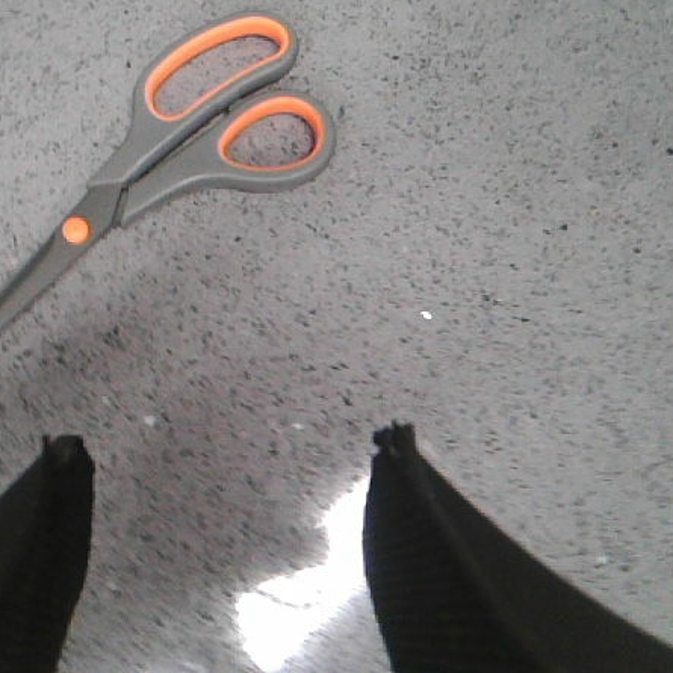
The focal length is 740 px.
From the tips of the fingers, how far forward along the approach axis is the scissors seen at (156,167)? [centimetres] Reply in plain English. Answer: Projected onto the approach axis, the distance from the fingertips to the scissors seen at (156,167) comes to 19.6 centimeters.
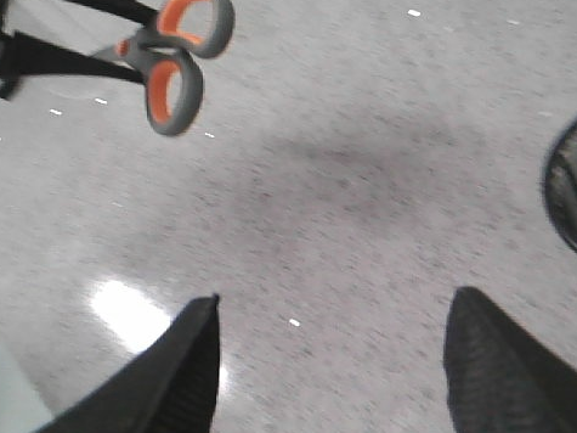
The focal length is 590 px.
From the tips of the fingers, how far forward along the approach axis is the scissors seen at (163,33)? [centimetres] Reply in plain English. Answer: Projected onto the approach axis, the distance from the fingertips to the scissors seen at (163,33) comes to 22.4 centimeters.
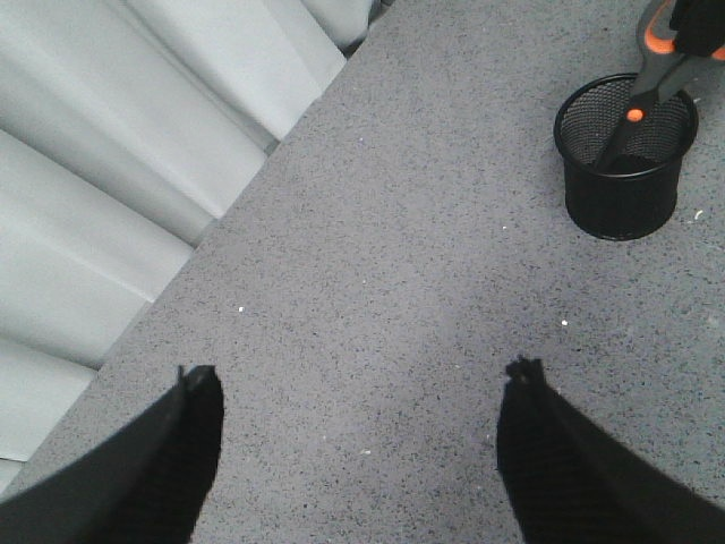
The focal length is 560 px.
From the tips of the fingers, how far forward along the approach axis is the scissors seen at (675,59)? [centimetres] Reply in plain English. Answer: Projected onto the approach axis, the distance from the fingertips to the scissors seen at (675,59) comes to 25.8 centimeters.
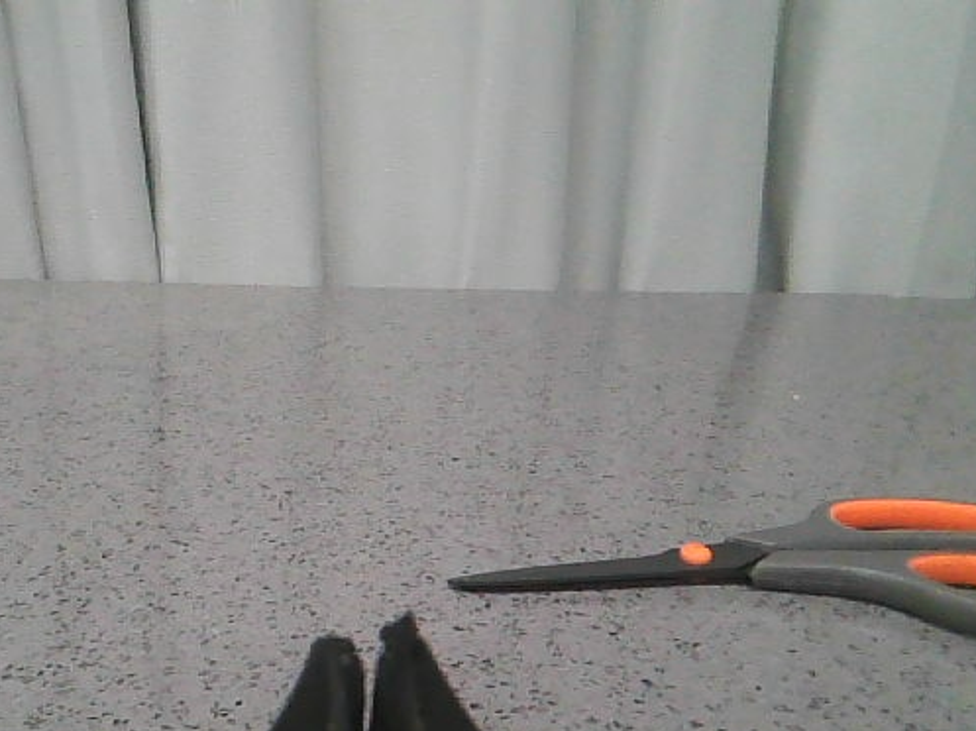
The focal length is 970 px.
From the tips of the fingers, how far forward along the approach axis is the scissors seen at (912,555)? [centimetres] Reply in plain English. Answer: Projected onto the approach axis, the distance from the fingertips to the scissors seen at (912,555) comes to 18.2 centimeters.
